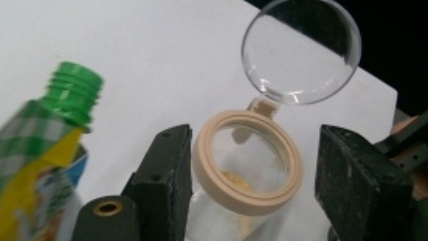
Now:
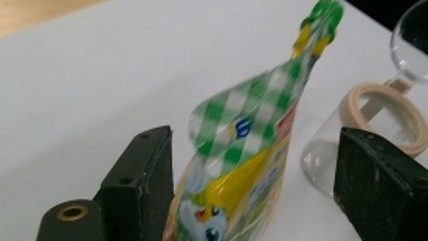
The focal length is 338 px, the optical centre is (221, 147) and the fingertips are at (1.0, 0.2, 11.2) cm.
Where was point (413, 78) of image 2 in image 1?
[278, 97]
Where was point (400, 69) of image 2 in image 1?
[261, 90]
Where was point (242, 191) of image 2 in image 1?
out of view
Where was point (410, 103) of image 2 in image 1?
[279, 128]
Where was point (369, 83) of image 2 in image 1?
[231, 111]
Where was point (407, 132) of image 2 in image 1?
[280, 163]
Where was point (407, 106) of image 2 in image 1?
[276, 133]
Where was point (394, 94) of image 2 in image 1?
[261, 119]
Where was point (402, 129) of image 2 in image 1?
[276, 158]
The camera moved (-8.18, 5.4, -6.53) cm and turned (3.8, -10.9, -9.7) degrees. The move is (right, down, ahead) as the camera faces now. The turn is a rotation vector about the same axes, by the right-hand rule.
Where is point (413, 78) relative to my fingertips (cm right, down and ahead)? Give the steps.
Match in image 1: (278, 97)
Lens distortion: small
Without the rotation = (278, 97) rotated by (-3.8, 10.9, 9.7) degrees = (353, 134)
Parallax in x = 353 - 413 = -60 px
Pixels from centre = 353 - 221 = 132 px
Depth = (focal length * move right - pixels from centre * move ahead) / parallax = (338 * (-8.18) - 132 * (-6.53)) / (-60) = (-2764.84 - (-861.96)) / (-60) = -1902.88 / (-60) = 31.7 cm
Right of the camera: about 18.1 cm
Down from the camera: about -6.6 cm
From the fingertips = (right, down, depth) - fingertips = (18.1, -6.6, 31.7) - (1.0, 0.2, 11.2) = (17.1, -6.8, 20.5) cm
If I closed now, would that point be between the fingertips? no
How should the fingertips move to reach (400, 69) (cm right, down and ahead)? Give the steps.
Match in image 1: (261, 90)
Lens distortion: small
Without the rotation = (261, 90) rotated by (-3.8, 10.9, 9.7) degrees = (335, 124)
Parallax in x = 335 - 400 = -65 px
Pixels from centre = 335 - 221 = 114 px
Depth = (focal length * move right - pixels from centre * move ahead) / parallax = (338 * (-8.18) - 114 * (-6.53)) / (-65) = (-2764.84 - (-744.42)) / (-65) = -2020.42 / (-65) = 31.1 cm
Right of the camera: about 16.6 cm
Down from the camera: about -7.3 cm
From the fingertips = (right, down, depth) - fingertips = (16.6, -7.3, 31.1) - (1.0, 0.2, 11.2) = (15.6, -7.5, 19.9) cm
If I closed now, would that point be between the fingertips? no
